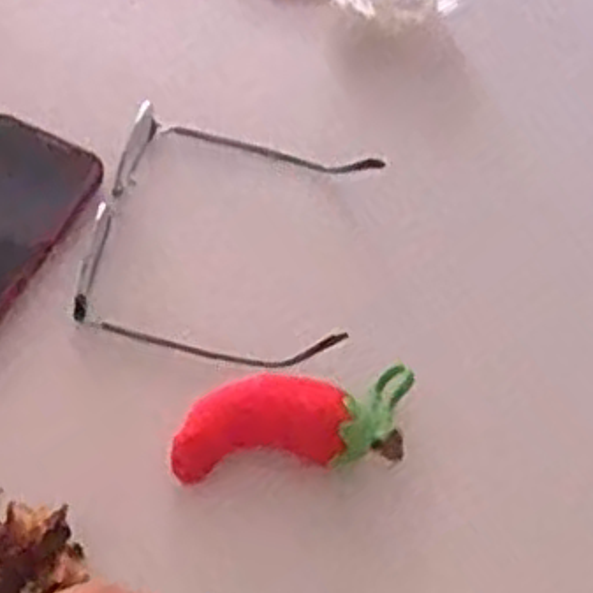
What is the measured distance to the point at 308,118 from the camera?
670 millimetres

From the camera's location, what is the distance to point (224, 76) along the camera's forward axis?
0.680 m

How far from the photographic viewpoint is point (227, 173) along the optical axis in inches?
25.66

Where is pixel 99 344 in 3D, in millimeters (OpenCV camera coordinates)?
(-104, 25, 571)

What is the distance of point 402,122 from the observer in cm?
67.3

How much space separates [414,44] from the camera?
0.698 metres

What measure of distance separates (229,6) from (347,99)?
0.106 metres

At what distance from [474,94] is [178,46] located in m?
0.185

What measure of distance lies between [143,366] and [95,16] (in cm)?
25.3

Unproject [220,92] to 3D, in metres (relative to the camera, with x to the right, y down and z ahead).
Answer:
(-0.047, -0.126, 0.672)

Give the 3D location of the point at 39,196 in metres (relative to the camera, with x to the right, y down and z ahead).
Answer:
(-0.145, -0.057, 0.607)

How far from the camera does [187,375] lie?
57.1cm

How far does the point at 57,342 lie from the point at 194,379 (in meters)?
0.075

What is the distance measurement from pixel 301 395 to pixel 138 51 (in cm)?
26.6

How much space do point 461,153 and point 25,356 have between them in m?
0.288

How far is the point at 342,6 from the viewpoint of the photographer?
69.3cm

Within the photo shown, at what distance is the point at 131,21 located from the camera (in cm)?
69.2

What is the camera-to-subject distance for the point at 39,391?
0.554 m
